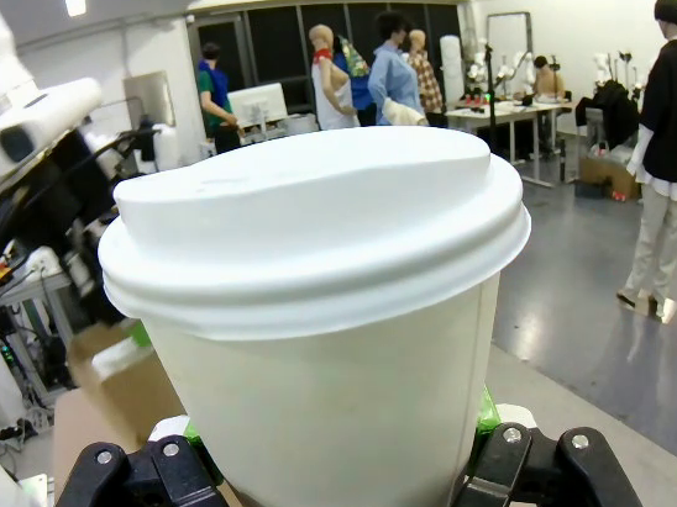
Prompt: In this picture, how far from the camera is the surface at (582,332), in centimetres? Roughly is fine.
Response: 219 centimetres

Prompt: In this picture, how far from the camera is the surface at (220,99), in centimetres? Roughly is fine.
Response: 415 centimetres

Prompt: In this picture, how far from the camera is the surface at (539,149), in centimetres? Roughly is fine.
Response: 504 centimetres

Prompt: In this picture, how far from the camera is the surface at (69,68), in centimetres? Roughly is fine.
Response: 493 centimetres

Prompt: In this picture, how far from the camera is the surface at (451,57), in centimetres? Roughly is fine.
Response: 591 centimetres

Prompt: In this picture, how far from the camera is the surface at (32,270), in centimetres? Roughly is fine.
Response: 181 centimetres

